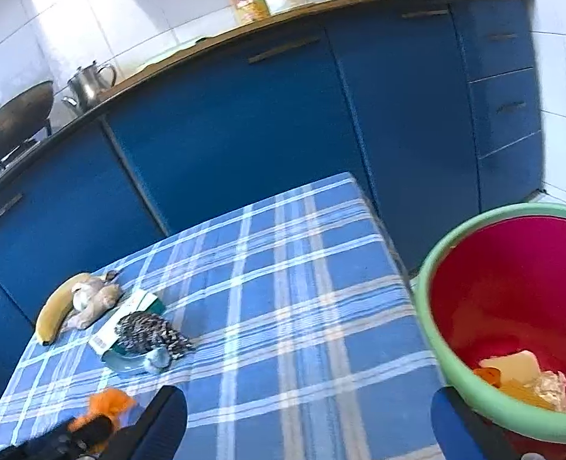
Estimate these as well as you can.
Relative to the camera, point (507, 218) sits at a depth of 32.5cm.
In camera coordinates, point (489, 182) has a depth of 100.8cm.
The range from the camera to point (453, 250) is 32.2cm.
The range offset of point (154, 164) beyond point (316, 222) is 24.5cm.
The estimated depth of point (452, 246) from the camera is 32.2cm.
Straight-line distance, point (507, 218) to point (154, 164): 59.4cm.
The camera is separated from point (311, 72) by 70.0cm.
